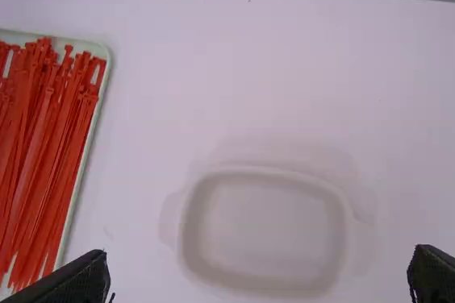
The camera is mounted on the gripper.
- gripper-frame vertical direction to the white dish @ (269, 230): down
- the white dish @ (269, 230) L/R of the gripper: right
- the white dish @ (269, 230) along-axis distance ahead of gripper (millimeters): 235
